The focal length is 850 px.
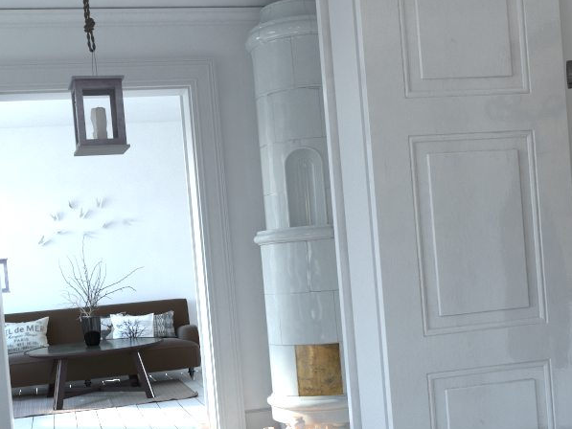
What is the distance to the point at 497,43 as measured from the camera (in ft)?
8.83

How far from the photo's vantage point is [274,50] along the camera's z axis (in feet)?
17.3

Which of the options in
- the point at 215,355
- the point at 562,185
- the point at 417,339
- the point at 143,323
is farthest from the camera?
the point at 143,323

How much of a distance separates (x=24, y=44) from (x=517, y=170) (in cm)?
367

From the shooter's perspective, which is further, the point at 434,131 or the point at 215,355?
the point at 215,355

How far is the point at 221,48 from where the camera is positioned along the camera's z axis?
5683 millimetres

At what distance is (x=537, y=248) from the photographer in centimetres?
268

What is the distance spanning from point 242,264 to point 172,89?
1.22 meters

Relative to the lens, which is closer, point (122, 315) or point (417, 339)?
point (417, 339)

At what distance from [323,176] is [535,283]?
8.55 feet

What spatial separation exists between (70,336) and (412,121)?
6.93 m

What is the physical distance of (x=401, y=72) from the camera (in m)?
2.60

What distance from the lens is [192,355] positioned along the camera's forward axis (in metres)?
8.48

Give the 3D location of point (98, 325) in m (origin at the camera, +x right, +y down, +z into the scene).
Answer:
(-1.77, 1.04, 7.88)

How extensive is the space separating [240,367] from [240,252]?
29.8 inches

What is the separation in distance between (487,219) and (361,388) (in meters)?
0.68

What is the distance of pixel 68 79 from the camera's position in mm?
5349

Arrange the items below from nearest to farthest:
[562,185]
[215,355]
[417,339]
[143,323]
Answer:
[417,339] → [562,185] → [215,355] → [143,323]

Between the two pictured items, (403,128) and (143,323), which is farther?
(143,323)

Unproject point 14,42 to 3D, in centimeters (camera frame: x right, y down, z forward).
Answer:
(-168, -106, 533)

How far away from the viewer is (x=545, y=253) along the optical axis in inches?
106

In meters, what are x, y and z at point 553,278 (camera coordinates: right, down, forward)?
(0.84, 0.20, 2.69)

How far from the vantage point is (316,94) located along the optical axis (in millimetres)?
5220
